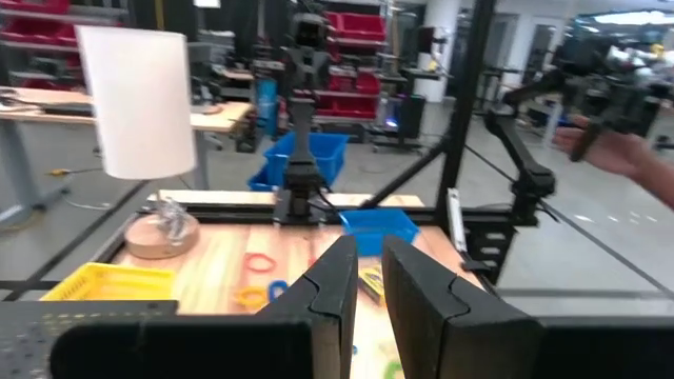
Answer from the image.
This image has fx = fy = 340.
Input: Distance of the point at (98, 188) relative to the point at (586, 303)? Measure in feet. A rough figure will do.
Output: 11 ft
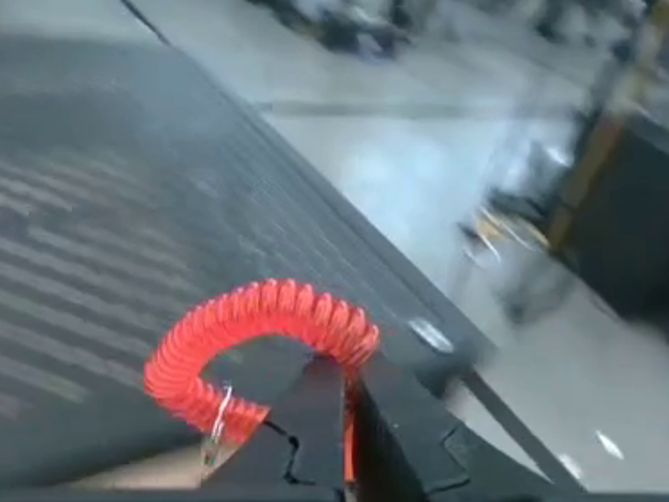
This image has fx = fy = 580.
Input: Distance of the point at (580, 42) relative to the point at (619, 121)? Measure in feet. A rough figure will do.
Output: 9 ft
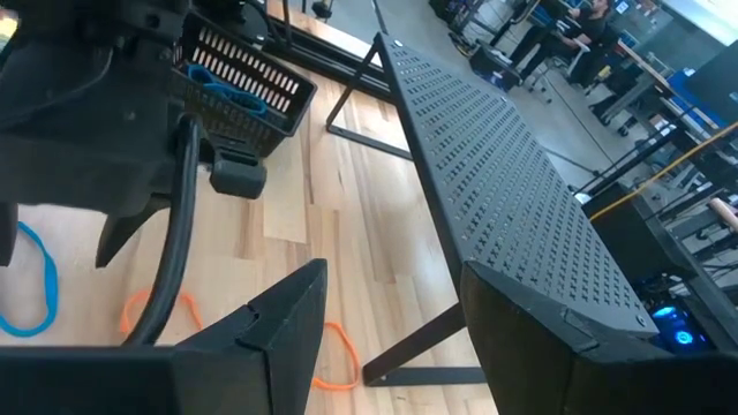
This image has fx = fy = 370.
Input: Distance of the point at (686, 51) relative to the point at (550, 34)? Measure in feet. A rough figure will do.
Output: 5 ft
